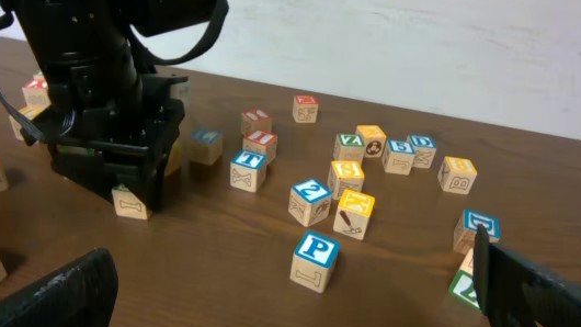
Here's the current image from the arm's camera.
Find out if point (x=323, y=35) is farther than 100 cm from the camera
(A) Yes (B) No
B
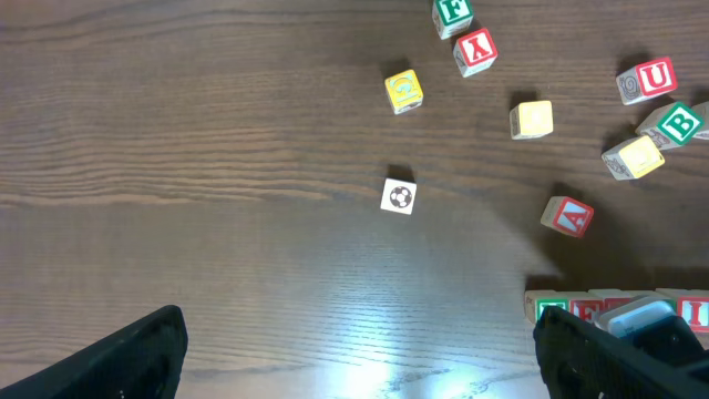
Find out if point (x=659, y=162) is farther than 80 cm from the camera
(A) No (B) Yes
A
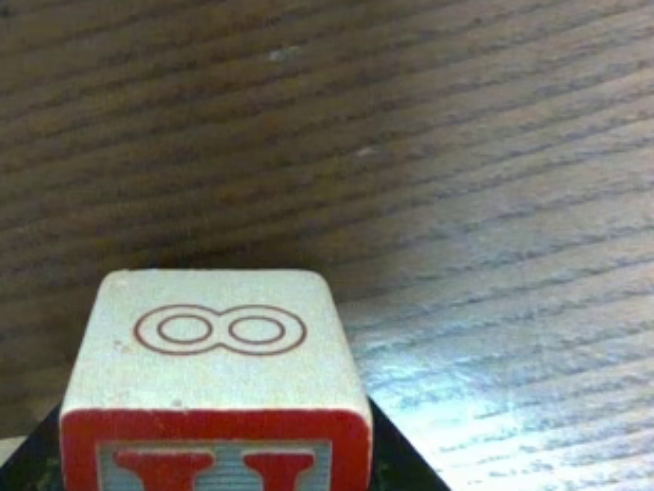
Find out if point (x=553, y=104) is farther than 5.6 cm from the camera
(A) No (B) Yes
B
